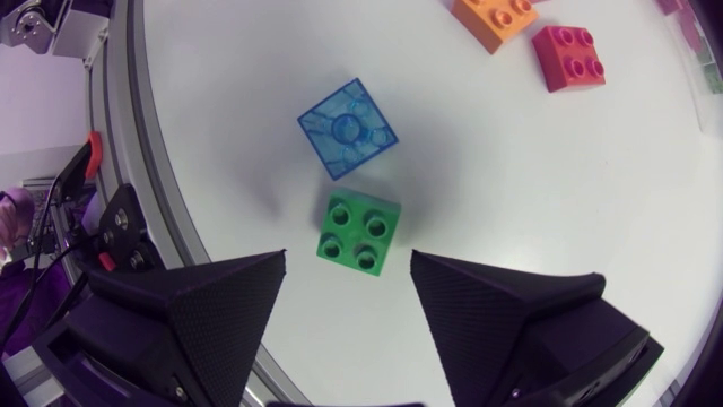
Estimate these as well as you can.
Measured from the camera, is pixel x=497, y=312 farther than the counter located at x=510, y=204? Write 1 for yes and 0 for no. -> 0
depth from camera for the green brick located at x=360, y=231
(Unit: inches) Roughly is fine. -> 4
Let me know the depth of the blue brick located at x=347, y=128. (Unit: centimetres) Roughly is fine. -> 10
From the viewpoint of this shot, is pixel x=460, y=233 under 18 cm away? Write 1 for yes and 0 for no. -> 1
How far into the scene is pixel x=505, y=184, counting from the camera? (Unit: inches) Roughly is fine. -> 4
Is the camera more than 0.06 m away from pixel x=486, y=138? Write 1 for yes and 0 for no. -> 1
